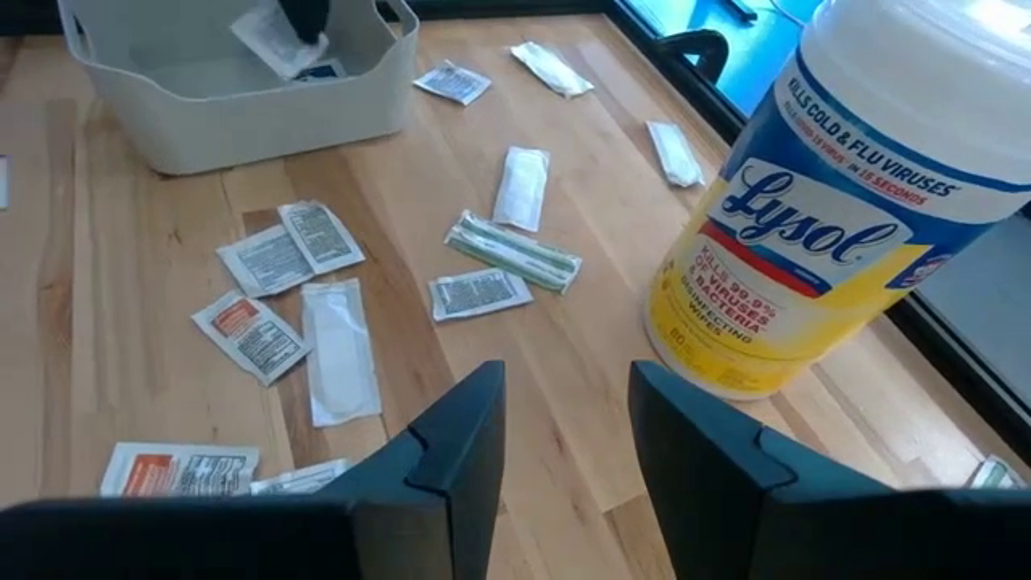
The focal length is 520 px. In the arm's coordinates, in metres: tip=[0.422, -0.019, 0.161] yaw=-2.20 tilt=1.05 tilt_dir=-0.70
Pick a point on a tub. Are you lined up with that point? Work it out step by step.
Tub: at (266, 126)
Where the gripper would land if lowered vertically: (499, 560)
Gap right in the image ≈ -0.163 m
Gap up in the image ≈ 0.235 m
Image right, in the arm's axes = (cos(yaw), sin(yaw)) = (cos(-2.20), sin(-2.20)) = (-0.589, -0.808)
Image up, in the arm's axes = (-sin(yaw), cos(yaw)) = (0.808, -0.589)
Move = gap right * image right + gap up * image up = -0.163 * (-0.589, -0.808) + 0.235 * (0.808, -0.589) = (0.286, -0.007) m
Target = tip + move = (0.422, -0.019) + (0.286, -0.007) = (0.708, -0.026) m
Length of the move = sqrt(0.286^2 + (-0.007)^2) = 0.286 m
Lined up (within 0.02 m)? 0.286 >= 0.02, so no
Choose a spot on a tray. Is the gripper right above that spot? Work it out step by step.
Tray: at (195, 120)
Where the gripper would land if lowered vertically: (499, 560)
Gap right in the image ≈ -0.195 m
Gap up in the image ≈ 0.215 m
Image right, in the arm's axes = (cos(yaw), sin(yaw)) = (cos(-2.20), sin(-2.20)) = (-0.589, -0.808)
Image up, in the arm's axes = (-sin(yaw), cos(yaw)) = (0.808, -0.589)
Move = gap right * image right + gap up * image up = -0.195 * (-0.589, -0.808) + 0.215 * (0.808, -0.589) = (0.289, 0.031) m
Target = tip + move = (0.422, -0.019) + (0.289, 0.031) = (0.711, 0.012) m
Length of the move = sqrt(0.289^2 + 0.031^2) = 0.291 m
Lined up (within 0.02 m)? 0.291 >= 0.02, so no
